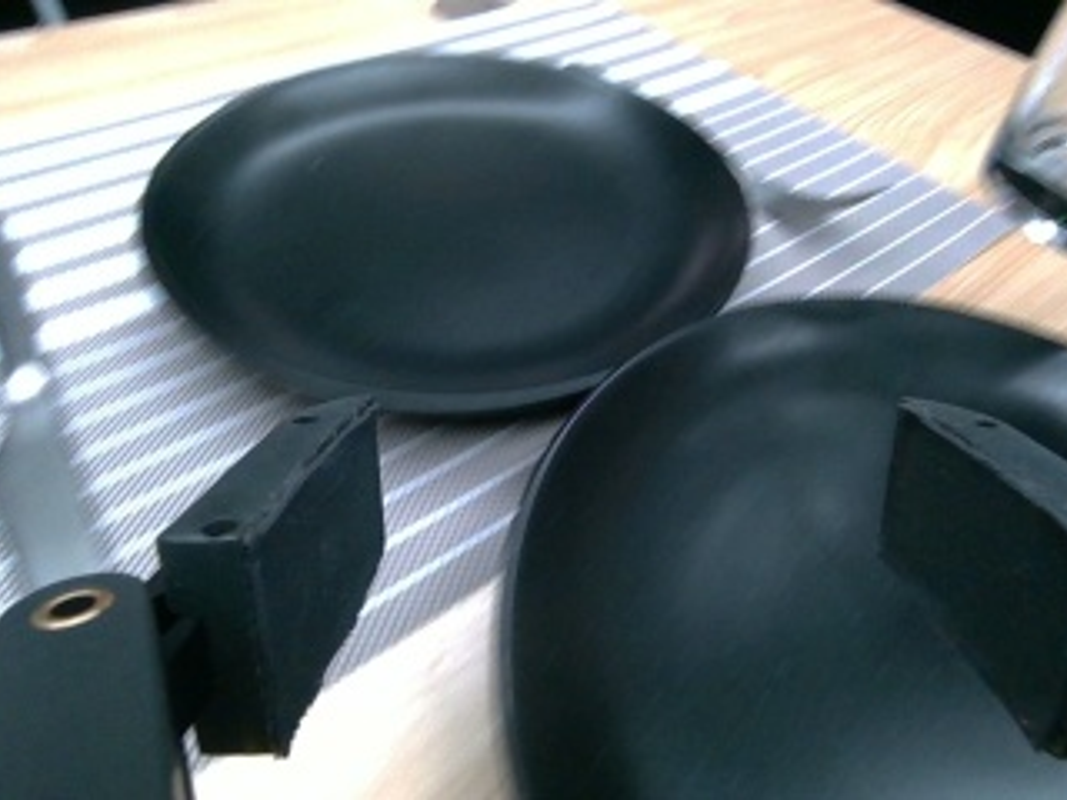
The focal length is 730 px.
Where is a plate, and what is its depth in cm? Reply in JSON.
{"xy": [441, 225], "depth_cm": 27.3}
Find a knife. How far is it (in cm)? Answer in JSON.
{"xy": [31, 468], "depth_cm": 19.5}
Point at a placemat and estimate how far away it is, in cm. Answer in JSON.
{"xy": [168, 408], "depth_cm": 21.8}
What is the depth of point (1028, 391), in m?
0.209
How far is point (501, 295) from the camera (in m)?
0.249
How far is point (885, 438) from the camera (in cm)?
20.4
